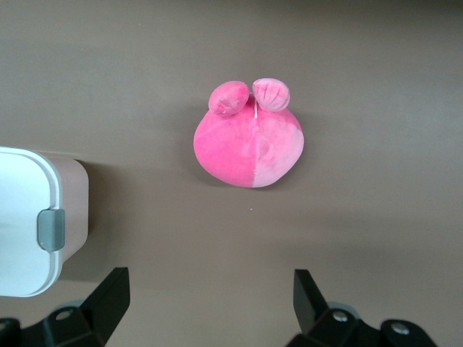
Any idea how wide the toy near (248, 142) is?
0.182 meters.
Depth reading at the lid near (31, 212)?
0.422 meters.
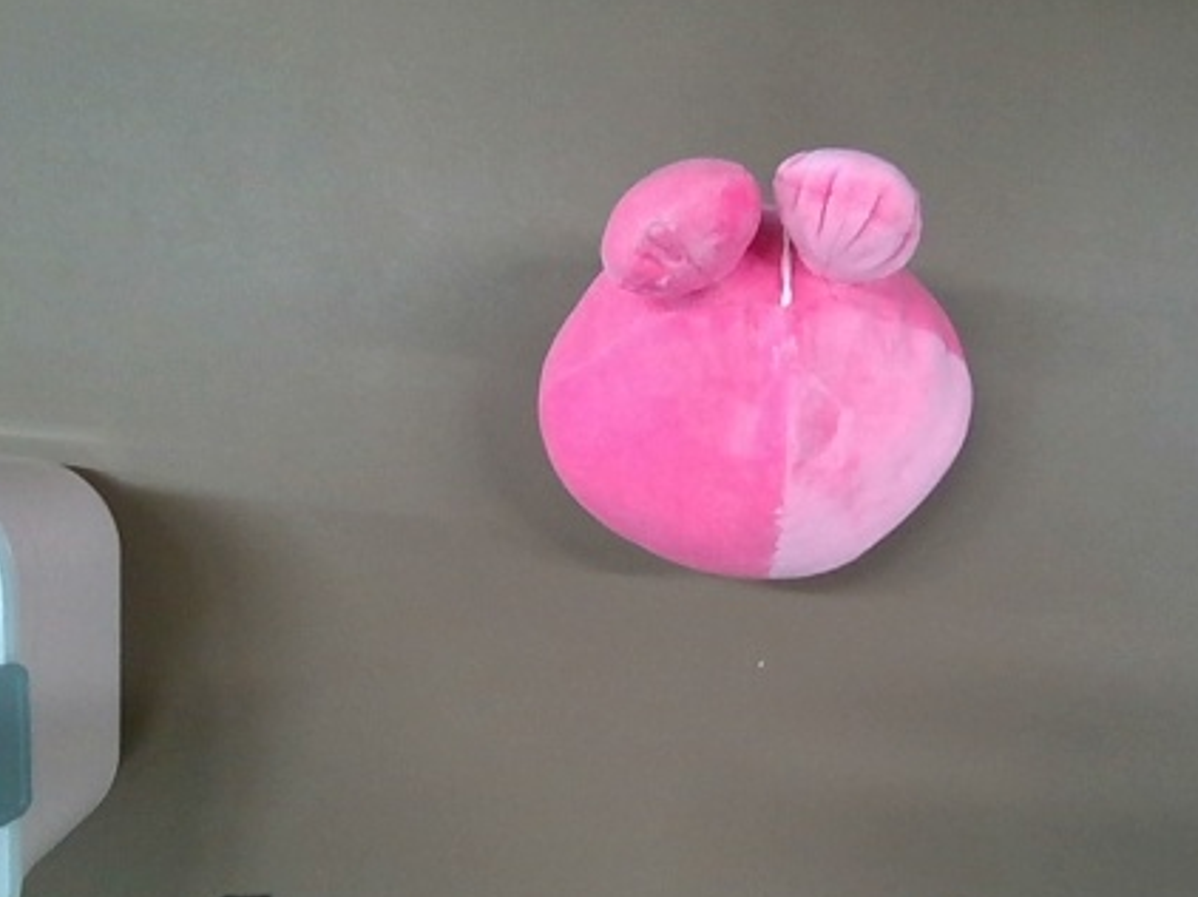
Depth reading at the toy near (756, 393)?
0.419 meters.
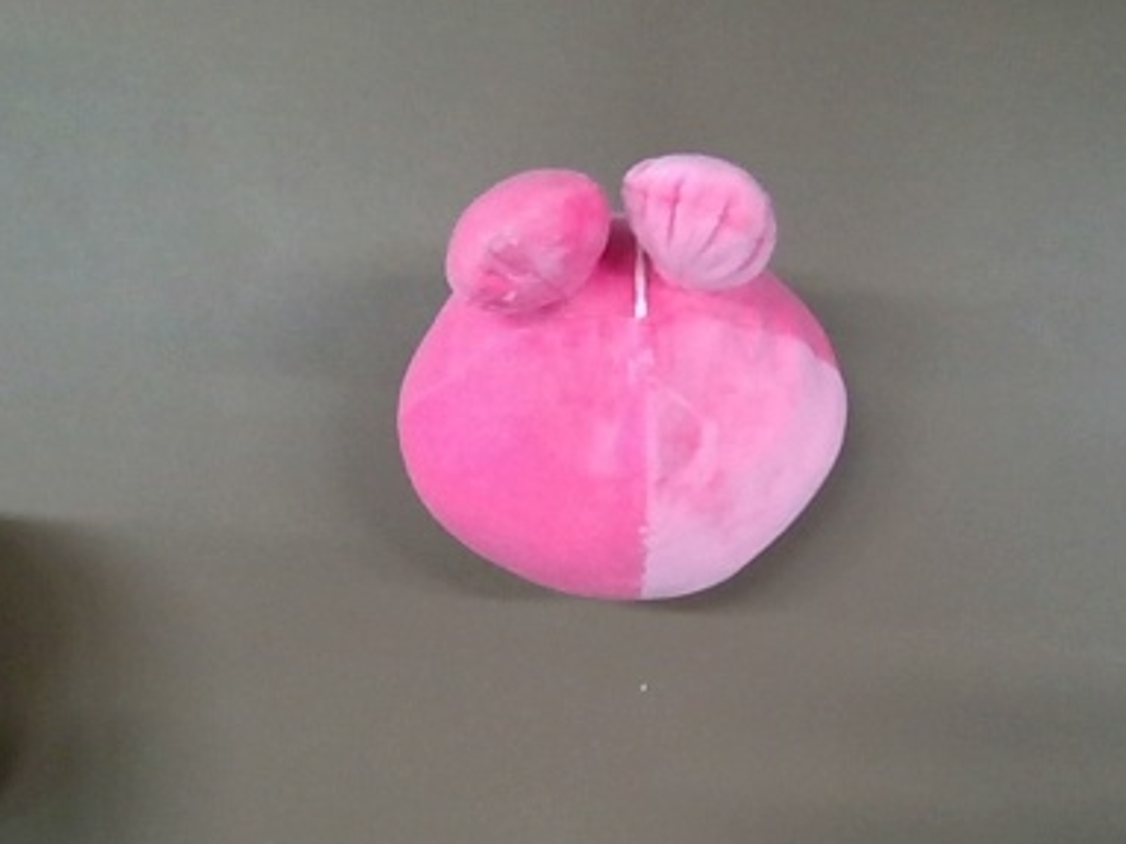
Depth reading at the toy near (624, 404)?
0.420 meters.
